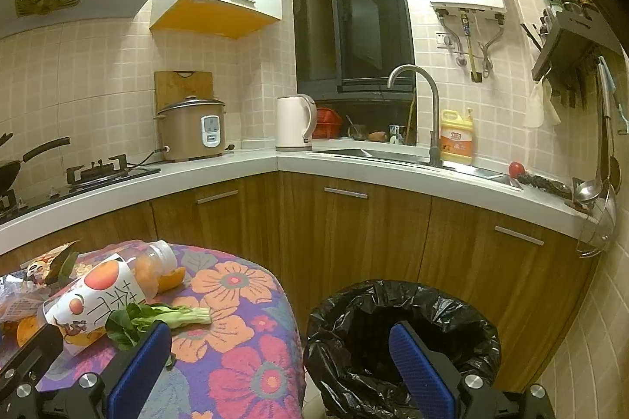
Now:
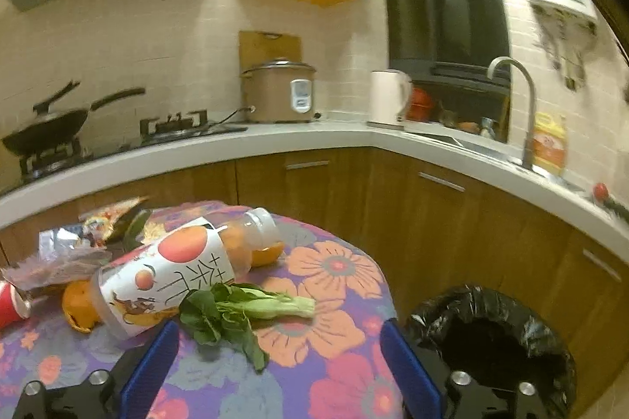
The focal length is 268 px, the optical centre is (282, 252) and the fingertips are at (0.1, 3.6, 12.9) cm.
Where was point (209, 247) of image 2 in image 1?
[121, 275]
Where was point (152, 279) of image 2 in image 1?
[82, 305]
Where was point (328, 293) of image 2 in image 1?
[224, 303]
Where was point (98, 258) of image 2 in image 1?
[40, 293]
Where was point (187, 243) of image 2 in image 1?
[104, 274]
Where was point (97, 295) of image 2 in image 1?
[43, 324]
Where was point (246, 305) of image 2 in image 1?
[154, 318]
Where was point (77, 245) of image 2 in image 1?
[22, 287]
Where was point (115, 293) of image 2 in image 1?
[56, 319]
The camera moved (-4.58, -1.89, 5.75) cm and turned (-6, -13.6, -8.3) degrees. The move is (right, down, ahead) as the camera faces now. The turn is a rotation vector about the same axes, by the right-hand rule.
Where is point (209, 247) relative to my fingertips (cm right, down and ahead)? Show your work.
In image 1: (121, 275)
Lens distortion: large, but it mostly cancels out here
With the camera's turn undone = (121, 275) rotated by (6, 13.6, 8.3) degrees = (198, 229)
Shift in y = 229 - 247 = -18 px
Pixels from centre = 229 - 252 = -23 px
Depth = (focal length * move down - pixels from centre * move ahead) / shift = (268 * (-1.89) - (-23) * 5.75) / (-18) = (-506.52 - (-132.25)) / (-18) = -374.27 / (-18) = 20.8 cm
Right of the camera = (x - centre x) * depth / focal length = (209 - 282) * 20.8 / 268 = -5.7 cm
Down from the camera = (y - centre y) * depth / focal length = (247 - 252) * 20.8 / 268 = -0.4 cm
From the fingertips = (right, down, depth) - fingertips = (-5.7, -0.4, 20.8) - (0.1, 3.6, 12.9) = (-5.8, -4.0, 7.9) cm
Between the fingers? no
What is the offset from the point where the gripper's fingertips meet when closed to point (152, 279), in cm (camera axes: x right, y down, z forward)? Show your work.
In image 1: (82, 305)
Lens distortion: too large to triangulate
Estimated depth: about 19.7 cm
Right of the camera: about -10.5 cm
Down from the camera: about 2.2 cm
From the fingertips = (right, down, depth) - fingertips = (-10.5, 2.2, 19.7) - (0.1, 3.6, 12.9) = (-10.6, -1.4, 6.8) cm
Between the fingers? no
